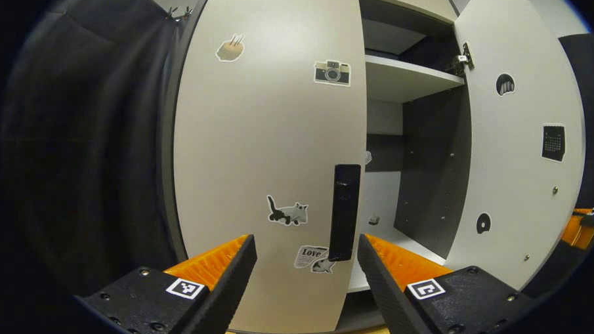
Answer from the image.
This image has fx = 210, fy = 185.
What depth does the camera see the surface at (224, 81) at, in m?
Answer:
About 0.236m
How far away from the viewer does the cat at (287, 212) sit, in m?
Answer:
About 0.267m
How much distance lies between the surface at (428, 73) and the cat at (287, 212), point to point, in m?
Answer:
About 0.361m
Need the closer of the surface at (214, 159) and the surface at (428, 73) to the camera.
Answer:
The surface at (214, 159)
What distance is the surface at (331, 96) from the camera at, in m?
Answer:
About 0.249m
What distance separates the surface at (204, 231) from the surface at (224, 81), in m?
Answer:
About 0.231m
